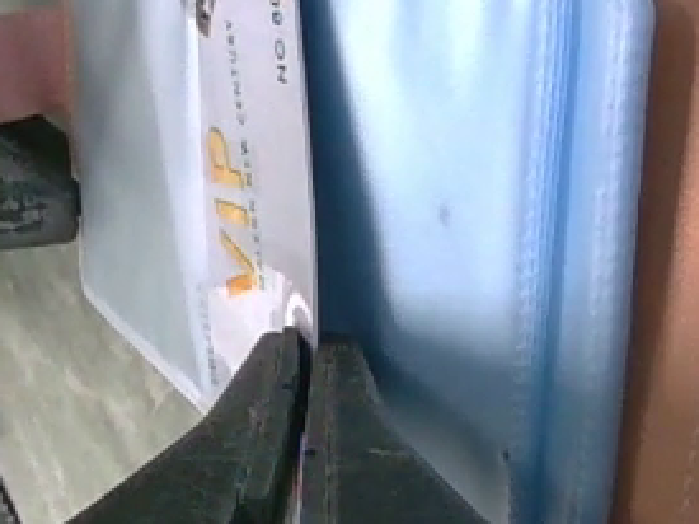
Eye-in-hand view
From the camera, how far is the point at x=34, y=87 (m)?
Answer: About 0.214 m.
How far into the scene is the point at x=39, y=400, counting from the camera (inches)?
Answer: About 11.8 in.
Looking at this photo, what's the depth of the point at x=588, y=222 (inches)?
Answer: About 4.2 in.
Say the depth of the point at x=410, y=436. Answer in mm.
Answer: About 137 mm.
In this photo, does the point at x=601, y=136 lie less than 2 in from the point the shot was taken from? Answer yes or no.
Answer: No.
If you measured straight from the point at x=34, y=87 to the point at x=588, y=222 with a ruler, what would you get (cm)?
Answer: About 13.9 cm.
